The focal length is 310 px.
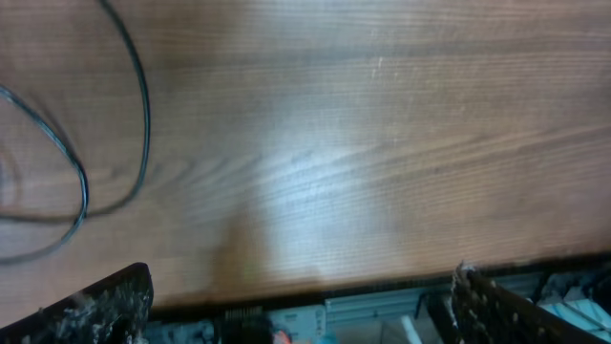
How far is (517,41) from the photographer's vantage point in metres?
0.268

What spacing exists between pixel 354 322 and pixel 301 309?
3.93 inches

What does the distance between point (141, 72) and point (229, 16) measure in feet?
0.271

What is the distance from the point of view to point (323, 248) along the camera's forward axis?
37.0 centimetres

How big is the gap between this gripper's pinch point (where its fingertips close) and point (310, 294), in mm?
341

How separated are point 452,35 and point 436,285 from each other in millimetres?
324

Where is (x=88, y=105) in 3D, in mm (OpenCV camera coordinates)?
(-179, -55, 253)

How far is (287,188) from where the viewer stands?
31.9 cm

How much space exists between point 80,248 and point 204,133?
195 mm

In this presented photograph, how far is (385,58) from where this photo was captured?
0.262 metres

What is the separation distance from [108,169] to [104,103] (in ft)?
0.211

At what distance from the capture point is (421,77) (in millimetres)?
275

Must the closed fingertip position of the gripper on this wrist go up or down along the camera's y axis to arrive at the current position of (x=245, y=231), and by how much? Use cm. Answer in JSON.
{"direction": "down", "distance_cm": 3.1}

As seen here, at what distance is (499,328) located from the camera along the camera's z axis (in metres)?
0.074

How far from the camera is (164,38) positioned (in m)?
0.234

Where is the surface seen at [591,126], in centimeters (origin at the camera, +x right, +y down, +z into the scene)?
(30.1, -4.9, 32.3)

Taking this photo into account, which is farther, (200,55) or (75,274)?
(75,274)

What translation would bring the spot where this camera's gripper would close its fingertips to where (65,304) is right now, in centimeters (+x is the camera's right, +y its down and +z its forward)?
(-5.0, -0.6, -3.0)

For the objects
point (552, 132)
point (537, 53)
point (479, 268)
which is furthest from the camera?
point (479, 268)

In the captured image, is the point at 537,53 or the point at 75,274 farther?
the point at 75,274

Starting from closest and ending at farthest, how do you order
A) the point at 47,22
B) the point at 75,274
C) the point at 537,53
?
the point at 47,22 < the point at 537,53 < the point at 75,274

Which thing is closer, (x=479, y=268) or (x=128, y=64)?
(x=128, y=64)

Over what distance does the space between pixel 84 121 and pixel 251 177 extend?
149 mm

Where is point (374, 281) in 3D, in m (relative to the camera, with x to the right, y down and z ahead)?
(0.091, 0.145, 0.413)

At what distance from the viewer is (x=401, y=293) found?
423 millimetres

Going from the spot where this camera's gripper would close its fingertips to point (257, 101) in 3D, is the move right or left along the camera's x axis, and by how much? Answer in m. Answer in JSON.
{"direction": "left", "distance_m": 0.041}

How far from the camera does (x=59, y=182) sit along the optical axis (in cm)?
28.5
